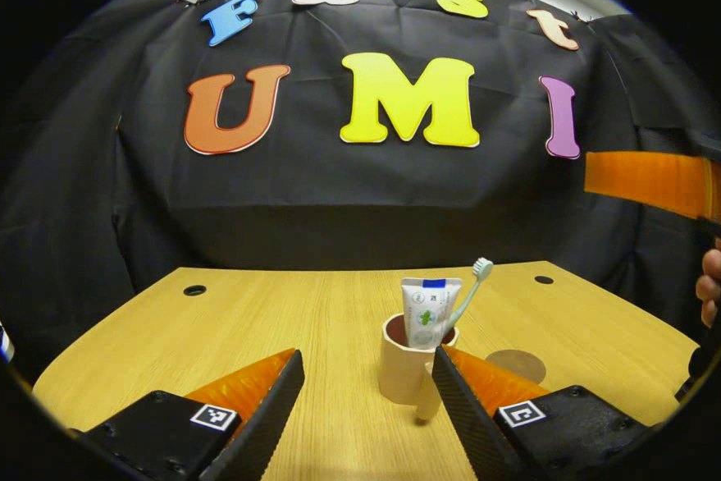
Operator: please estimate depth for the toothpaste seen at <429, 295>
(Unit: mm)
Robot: 180 millimeters or so.
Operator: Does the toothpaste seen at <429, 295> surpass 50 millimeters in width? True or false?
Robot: False.
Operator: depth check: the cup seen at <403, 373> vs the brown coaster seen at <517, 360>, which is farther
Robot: The brown coaster is further.
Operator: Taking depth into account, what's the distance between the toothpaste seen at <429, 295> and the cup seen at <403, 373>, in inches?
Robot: It's about 3.7 inches.
